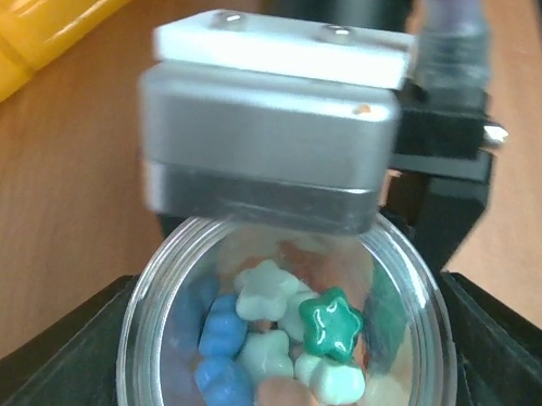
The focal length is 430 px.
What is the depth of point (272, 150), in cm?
6.7
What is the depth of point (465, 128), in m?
0.073
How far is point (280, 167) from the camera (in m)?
0.068
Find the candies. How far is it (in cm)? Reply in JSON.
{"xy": [271, 349], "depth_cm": 14.4}
